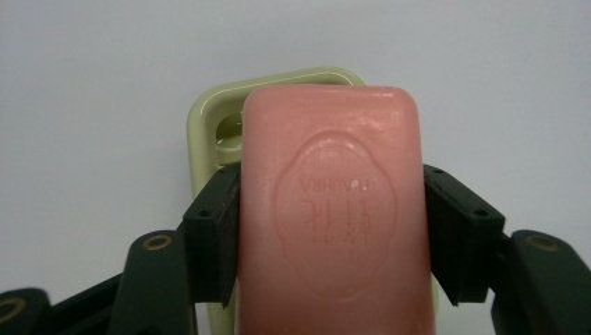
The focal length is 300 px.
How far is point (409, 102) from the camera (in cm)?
8.6
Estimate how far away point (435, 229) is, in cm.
8.1
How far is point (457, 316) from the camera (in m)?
0.14
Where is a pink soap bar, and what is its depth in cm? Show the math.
Pixel: (335, 268)
Endpoints: (241, 210), (424, 210)
Span in pixels = 424 - 241 = 183 px
Actual span ~ 4.9 cm
Distance from the camera = focal length * actual span / span in pixels = 300 * 4.9 / 183 = 8.0 cm
